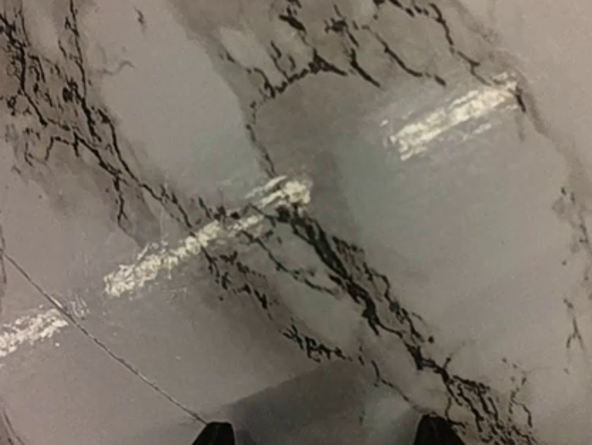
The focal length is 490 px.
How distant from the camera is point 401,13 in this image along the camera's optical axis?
3.51 inches

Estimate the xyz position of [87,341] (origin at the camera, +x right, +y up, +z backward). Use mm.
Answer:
(-48, -27, -103)

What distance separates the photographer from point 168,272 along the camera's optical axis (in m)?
0.099

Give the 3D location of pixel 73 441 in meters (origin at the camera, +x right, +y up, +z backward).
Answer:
(-0.056, -0.055, -0.106)

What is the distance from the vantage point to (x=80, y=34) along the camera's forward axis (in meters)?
0.097

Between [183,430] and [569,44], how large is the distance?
118 mm

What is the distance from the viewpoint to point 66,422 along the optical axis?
106 millimetres

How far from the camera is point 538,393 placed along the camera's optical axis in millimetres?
92

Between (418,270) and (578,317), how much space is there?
3.7cm

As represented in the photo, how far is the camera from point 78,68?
98 millimetres

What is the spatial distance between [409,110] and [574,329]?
5.8cm

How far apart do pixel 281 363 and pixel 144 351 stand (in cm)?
3.0

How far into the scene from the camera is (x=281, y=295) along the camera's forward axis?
97mm

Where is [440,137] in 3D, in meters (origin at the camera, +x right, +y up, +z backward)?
(0.028, 0.016, -0.090)

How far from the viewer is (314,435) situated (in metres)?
0.099

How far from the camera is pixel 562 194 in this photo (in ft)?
0.290

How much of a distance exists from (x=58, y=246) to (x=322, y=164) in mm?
62

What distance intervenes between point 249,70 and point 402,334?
0.199ft
